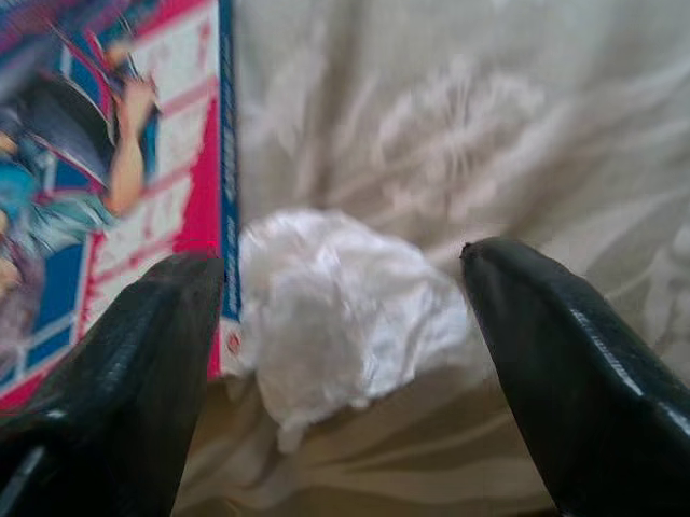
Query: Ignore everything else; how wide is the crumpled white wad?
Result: 6.0 cm
